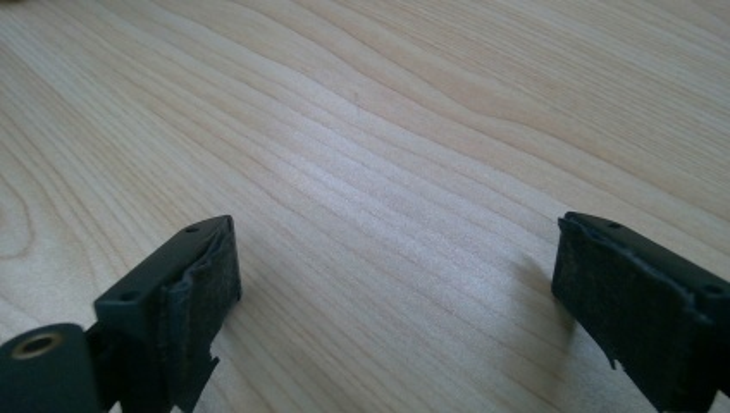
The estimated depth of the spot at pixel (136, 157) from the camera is 4.9 inches.
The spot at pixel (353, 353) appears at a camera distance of 3.8 inches.
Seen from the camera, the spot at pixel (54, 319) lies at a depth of 3.9 inches.
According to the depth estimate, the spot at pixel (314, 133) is 5.2 inches from the camera.
